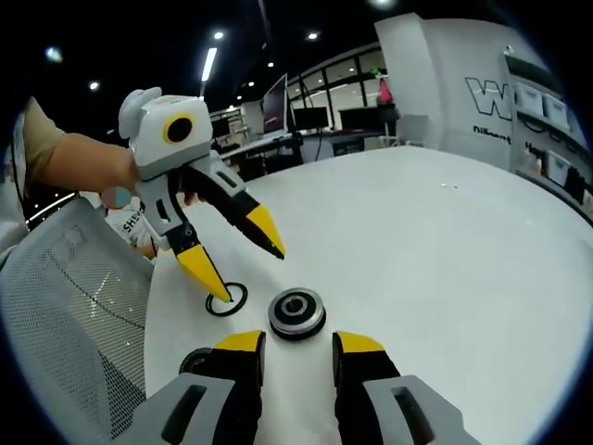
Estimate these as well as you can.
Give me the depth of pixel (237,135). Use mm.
~2991 millimeters

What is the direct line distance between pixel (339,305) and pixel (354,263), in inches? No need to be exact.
~2 inches

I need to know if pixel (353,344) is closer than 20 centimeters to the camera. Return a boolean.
true

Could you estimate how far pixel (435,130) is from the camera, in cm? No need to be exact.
~126 centimeters

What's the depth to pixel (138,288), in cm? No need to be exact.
~21 centimeters

